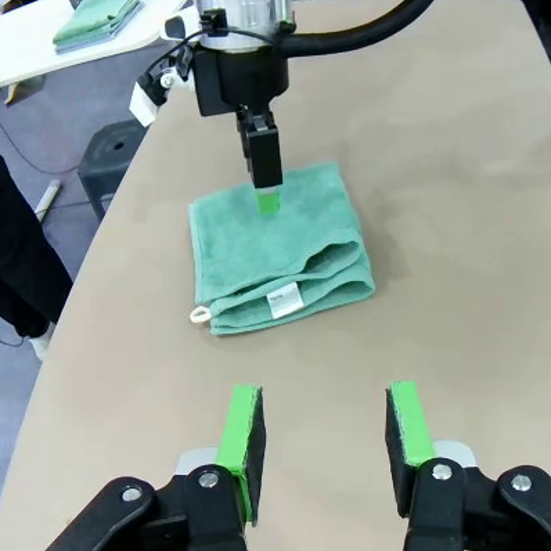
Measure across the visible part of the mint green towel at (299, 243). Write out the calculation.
Actual size ≈ 17.3 cm
Opposite edges: (194, 274), (361, 226)
Size in the image = sqrt((361 - 194)^2 + (274 - 226)^2) = 174 px
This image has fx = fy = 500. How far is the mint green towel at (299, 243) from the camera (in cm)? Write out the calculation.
Depth = focal length * actual size / size in the image = 500 * 17.3 / 174 = 49.7 cm
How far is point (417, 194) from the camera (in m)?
0.544
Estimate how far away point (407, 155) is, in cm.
58.1
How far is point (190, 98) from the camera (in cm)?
73.0
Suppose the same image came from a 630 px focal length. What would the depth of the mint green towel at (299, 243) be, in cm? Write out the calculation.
Depth = focal length * actual size / size in the image = 630 * 17.3 / 174 = 62.6 cm
